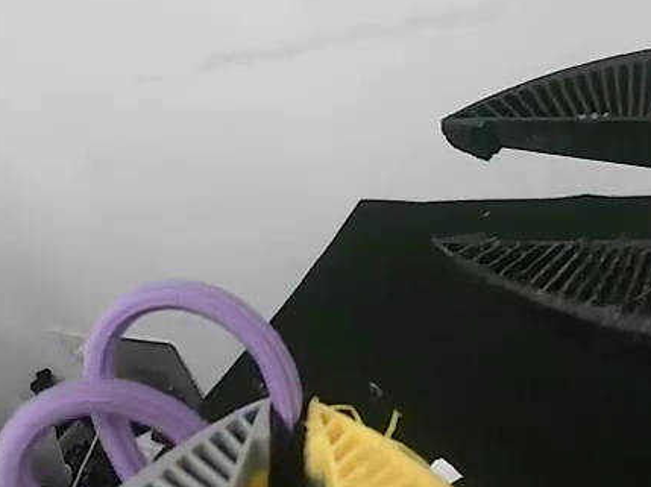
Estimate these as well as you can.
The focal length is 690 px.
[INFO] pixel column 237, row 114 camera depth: 50 cm
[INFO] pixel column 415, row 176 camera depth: 48 cm
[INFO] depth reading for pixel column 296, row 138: 49 cm
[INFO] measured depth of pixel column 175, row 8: 46 cm
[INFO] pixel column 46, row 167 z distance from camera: 58 cm
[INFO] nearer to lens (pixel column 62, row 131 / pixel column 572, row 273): pixel column 572, row 273
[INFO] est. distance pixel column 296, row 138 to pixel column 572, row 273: 33 cm
